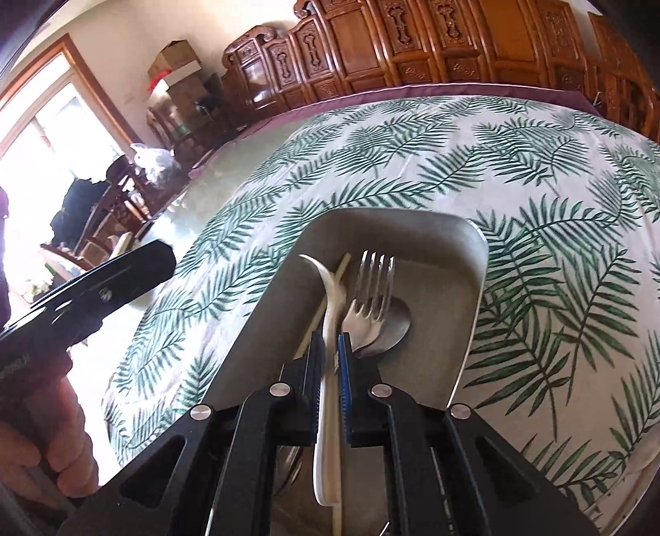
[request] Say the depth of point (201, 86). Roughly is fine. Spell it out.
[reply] One hundred twenty-eight centimetres
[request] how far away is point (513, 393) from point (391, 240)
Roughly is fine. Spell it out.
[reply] Thirteen centimetres
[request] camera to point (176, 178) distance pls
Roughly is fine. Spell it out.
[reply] One hundred thirty-eight centimetres
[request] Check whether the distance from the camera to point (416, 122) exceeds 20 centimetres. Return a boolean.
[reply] True
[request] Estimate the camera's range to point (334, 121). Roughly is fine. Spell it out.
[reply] Forty-six centimetres
